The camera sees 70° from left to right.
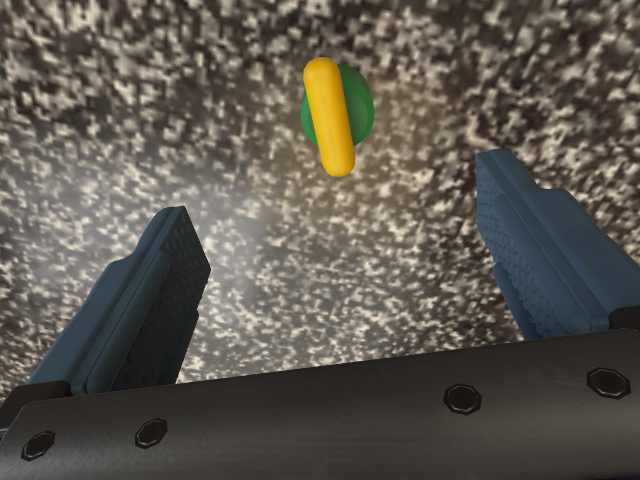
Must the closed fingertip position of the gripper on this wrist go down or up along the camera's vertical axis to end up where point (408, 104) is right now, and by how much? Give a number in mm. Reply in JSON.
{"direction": "up", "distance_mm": 73}

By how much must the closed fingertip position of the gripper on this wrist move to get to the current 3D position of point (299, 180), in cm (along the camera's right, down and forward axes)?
(-1.8, -3.1, 14.7)

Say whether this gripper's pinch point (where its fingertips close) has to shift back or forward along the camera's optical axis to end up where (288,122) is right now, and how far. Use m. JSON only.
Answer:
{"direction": "forward", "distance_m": 0.125}

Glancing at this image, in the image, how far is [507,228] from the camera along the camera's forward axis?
0.108m

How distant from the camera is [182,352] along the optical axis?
0.127m

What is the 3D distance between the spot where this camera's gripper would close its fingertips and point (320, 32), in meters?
0.143

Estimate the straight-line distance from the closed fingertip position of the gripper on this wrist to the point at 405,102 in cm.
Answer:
14.6

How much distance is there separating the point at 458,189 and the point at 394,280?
0.086m

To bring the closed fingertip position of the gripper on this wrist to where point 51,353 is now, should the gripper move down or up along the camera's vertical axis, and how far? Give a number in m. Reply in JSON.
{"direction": "down", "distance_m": 0.033}

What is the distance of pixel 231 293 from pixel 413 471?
0.315 metres

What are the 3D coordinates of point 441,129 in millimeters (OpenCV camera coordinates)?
(75, -68, 279)

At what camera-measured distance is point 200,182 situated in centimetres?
30.2

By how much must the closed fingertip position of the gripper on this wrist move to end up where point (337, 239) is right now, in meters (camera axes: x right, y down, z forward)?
(0.008, 0.008, 0.173)

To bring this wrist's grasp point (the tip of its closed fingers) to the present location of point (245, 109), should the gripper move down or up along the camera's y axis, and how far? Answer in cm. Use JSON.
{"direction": "up", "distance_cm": 7.1}

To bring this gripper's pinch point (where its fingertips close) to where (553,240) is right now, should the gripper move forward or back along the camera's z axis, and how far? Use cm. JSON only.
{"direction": "back", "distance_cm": 5.6}

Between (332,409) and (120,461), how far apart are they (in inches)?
1.16

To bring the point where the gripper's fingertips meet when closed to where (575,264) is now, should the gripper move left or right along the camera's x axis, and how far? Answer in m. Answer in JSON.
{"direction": "right", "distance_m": 0.046}

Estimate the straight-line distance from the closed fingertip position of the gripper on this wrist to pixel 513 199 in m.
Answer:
0.060

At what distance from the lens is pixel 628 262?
0.284ft

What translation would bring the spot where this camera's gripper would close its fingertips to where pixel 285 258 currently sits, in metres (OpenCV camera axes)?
(-0.030, 0.022, 0.183)
